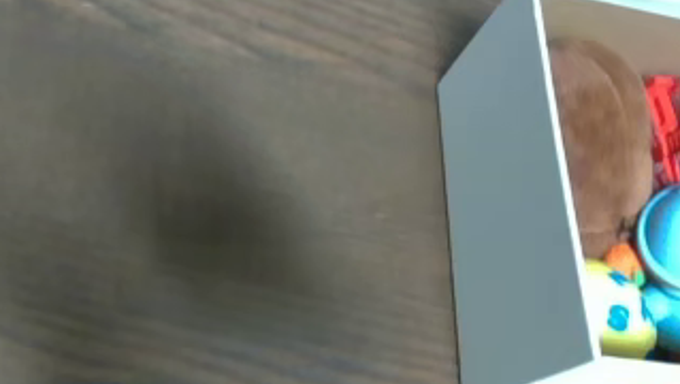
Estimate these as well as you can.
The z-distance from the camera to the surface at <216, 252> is 12.9 inches.
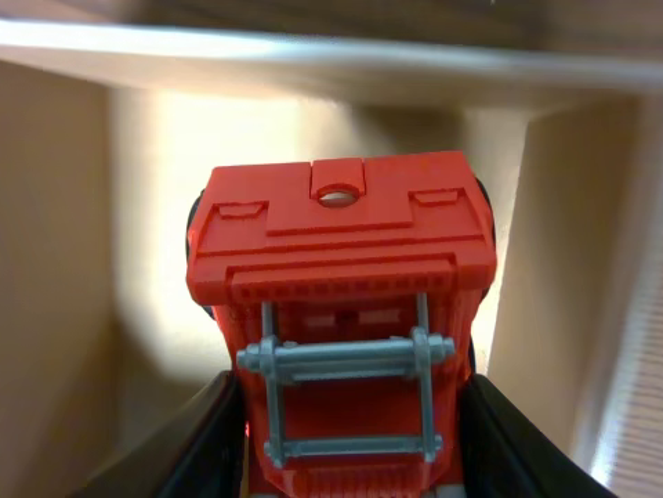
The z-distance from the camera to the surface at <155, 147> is 8.3 inches.
